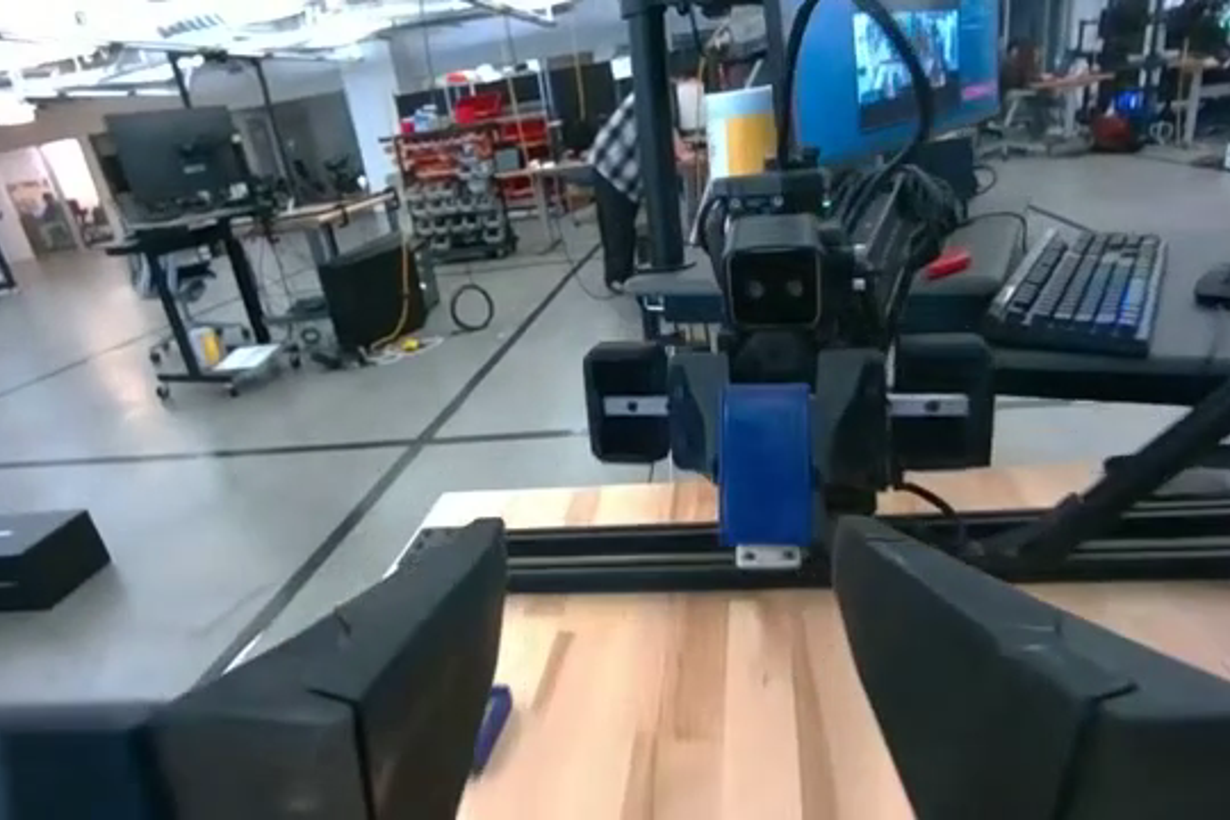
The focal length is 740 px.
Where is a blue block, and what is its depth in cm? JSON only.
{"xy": [766, 465], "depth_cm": 26.4}
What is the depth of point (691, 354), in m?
0.34
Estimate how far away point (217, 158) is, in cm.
344.6
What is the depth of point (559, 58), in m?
5.11
